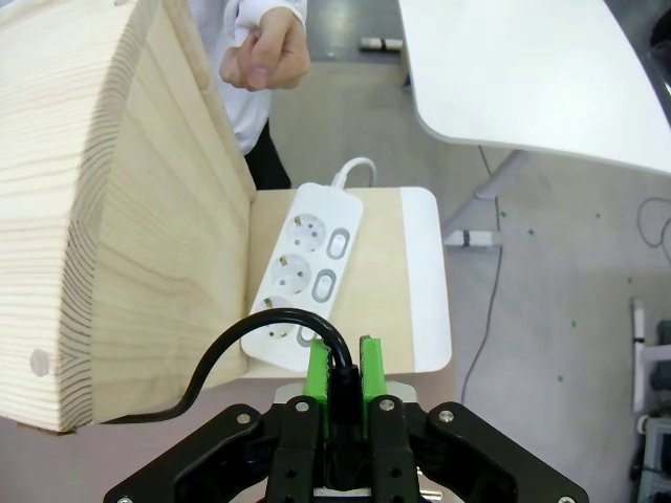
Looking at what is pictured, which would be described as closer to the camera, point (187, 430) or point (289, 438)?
point (289, 438)

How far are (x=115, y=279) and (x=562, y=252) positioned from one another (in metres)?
1.663

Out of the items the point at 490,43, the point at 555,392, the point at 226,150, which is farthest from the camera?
the point at 555,392

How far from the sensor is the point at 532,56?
57.0cm

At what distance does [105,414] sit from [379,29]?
2.031m

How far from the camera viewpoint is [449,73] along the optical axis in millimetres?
540

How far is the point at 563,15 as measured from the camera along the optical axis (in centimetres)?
61.9

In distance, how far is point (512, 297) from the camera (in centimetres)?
137.0

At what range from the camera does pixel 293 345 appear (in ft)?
1.095

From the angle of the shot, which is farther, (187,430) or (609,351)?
(609,351)

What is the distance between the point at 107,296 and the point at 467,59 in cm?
63.6

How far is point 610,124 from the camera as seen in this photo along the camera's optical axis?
54.5 centimetres

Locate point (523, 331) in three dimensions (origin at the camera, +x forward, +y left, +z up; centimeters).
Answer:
(133.7, -72.9, -27.6)

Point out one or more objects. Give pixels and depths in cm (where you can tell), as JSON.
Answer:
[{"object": "white power strip", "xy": [306, 249], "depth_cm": 35.7}, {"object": "cable", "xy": [204, 364]}]

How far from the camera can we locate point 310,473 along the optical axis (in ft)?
0.264

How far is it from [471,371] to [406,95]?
1.200 metres

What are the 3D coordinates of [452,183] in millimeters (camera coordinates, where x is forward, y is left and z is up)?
(1486, -476, 314)

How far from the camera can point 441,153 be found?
1.514 metres
